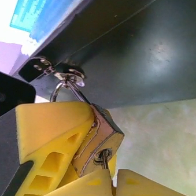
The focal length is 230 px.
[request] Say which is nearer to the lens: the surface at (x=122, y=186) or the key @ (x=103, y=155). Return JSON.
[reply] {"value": "surface at (x=122, y=186)"}
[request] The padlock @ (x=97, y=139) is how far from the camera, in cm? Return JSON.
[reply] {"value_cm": 10.8}
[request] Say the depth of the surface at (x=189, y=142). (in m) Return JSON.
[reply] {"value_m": 0.170}
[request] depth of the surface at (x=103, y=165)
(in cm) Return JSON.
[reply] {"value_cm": 11.0}
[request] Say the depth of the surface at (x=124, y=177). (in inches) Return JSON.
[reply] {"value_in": 3.2}
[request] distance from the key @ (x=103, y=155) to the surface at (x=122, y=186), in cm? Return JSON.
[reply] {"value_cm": 3.4}
